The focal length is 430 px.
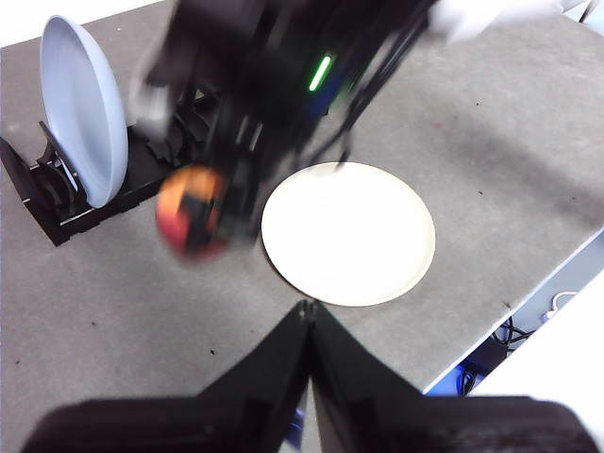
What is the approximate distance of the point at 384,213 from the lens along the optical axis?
53.5 cm

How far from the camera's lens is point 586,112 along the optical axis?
677 millimetres

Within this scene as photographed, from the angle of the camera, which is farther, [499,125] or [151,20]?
[151,20]

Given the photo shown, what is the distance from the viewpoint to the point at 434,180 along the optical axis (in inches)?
22.83

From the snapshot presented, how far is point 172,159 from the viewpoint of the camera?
21.34 inches

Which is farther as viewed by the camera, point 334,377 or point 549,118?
point 549,118

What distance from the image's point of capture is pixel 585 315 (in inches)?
18.98

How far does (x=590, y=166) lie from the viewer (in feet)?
2.003

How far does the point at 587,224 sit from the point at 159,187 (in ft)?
1.785

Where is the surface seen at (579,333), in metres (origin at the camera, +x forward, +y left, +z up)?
(0.470, -0.295, -0.116)

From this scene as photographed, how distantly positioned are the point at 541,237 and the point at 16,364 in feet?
1.947

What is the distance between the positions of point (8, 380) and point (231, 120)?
0.341 m

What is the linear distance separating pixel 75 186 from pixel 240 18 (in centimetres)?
37.3

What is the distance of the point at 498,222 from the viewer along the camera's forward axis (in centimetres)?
54.6

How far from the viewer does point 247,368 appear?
89 mm

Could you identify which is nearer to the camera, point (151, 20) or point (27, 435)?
point (27, 435)

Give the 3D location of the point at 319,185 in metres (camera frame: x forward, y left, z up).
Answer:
(0.550, -0.013, 0.054)

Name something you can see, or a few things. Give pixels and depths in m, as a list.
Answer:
- blue plate [83,108]: 0.502 m
- apple [193,212]: 0.286 m
